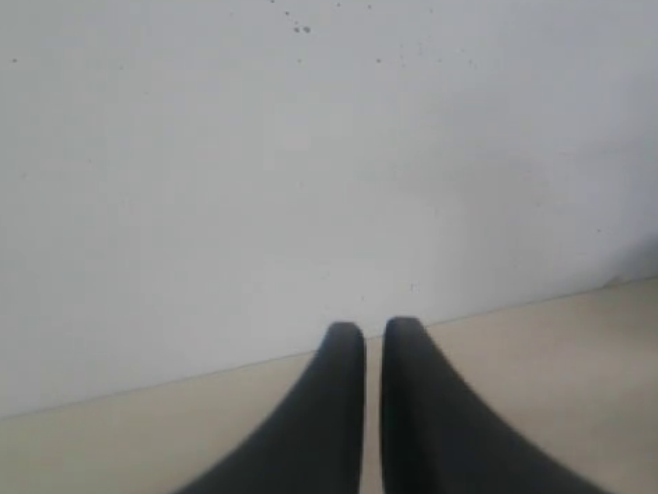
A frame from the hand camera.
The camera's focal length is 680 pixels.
quick q: the spot at 566,95 under 100 cm from the cam?
A) No
B) Yes
B
quick q: the spot at 292,156 under 110 cm from the cam?
A) Yes
B) No
A
quick q: the spot at 421,355 under 6 cm from the cam?
A) No
B) Yes
A
